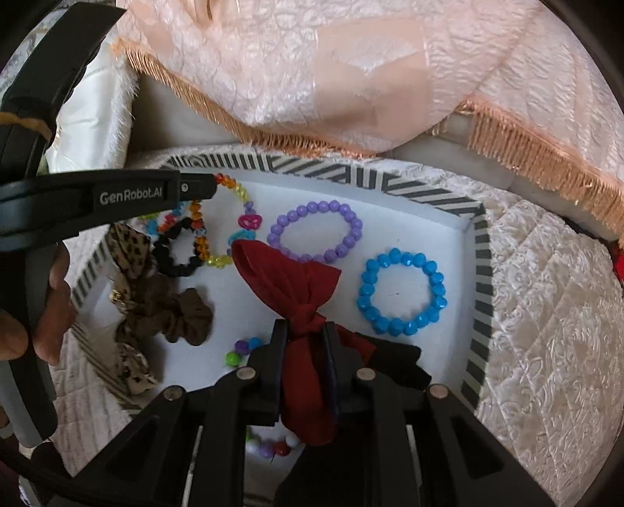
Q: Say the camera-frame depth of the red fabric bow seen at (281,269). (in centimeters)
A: 13.1
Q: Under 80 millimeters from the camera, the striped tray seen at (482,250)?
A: no
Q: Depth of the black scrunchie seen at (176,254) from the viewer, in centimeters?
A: 19.8
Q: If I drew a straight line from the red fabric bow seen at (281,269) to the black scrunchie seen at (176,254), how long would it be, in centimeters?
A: 12.4
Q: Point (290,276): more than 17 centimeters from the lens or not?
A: no
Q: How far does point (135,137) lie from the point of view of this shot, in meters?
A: 0.377
